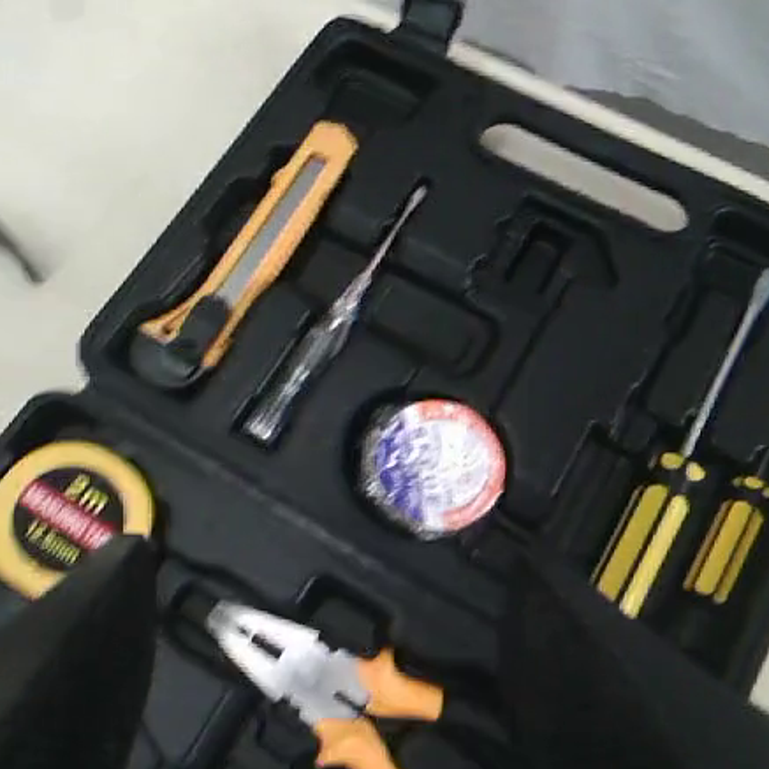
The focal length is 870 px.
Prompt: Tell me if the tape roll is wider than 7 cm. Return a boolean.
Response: False

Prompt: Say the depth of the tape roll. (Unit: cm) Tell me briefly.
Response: 30.3 cm or so.

